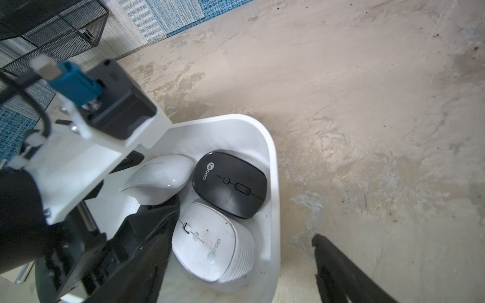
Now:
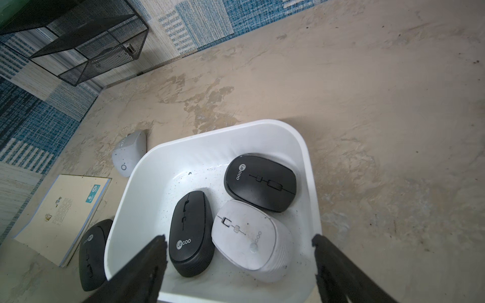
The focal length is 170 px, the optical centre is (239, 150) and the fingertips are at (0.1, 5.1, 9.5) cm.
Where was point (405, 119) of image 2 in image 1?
[373, 94]
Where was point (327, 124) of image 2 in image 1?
[299, 104]
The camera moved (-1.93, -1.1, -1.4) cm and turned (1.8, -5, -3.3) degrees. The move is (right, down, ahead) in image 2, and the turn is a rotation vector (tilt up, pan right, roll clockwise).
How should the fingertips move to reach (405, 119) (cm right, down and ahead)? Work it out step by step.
In image 1: (373, 94)
Lens distortion: small, but non-square pixels can throw off triangulation
Depth ≈ 20.3 cm
Right of the camera ≈ 19.9 cm
Down from the camera ≈ -3.4 cm
Offset = (right, down, depth) - fingertips = (19.9, -3.4, 20.3) - (0.1, 5.1, 9.5) = (19.8, -8.5, 10.8) cm
Is that point where the fingertips would close? no
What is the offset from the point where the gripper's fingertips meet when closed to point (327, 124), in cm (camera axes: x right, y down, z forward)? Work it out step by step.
In image 1: (299, 104)
Lens distortion: small, but non-square pixels can throw off triangulation
Depth ≈ 24.0 cm
Right of the camera ≈ 12.4 cm
Down from the camera ≈ -3.4 cm
Offset = (right, down, depth) - fingertips = (12.4, -3.4, 24.0) - (0.1, 5.1, 9.5) = (12.3, -8.5, 14.5) cm
Is that point where the fingertips would close? no
